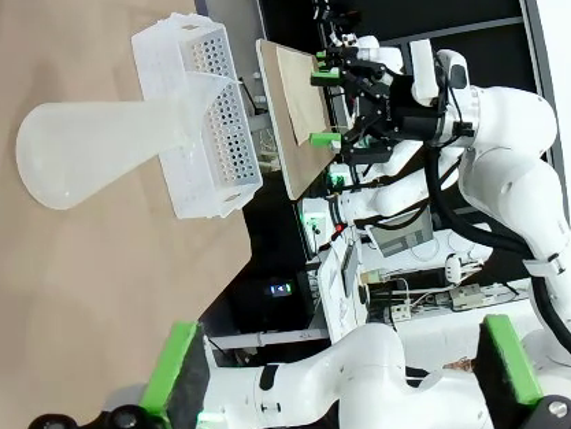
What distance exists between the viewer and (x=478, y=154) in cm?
63.2

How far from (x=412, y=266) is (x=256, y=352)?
1247 mm

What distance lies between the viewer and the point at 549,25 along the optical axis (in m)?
3.65

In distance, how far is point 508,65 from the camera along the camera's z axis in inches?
162.27

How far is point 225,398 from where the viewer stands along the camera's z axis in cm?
79.9

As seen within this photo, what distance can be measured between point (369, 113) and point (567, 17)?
4.10m

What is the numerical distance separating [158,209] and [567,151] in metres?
4.22

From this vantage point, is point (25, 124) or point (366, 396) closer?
point (25, 124)

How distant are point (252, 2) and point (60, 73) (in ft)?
14.47

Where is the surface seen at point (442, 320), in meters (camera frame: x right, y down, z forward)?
(1.451, 0.999, 4.401)

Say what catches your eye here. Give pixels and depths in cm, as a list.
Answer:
- empty conical flask [86,148]: 47.3 cm

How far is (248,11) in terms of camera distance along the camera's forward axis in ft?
14.14

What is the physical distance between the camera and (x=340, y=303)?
209.8cm

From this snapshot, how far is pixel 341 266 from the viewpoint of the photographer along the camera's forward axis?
7.278 ft

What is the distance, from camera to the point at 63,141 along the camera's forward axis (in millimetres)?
477

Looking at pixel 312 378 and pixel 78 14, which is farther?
pixel 312 378

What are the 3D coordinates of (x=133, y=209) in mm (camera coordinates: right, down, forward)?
(-190, -6, 599)

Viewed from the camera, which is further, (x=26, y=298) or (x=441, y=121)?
(x=441, y=121)
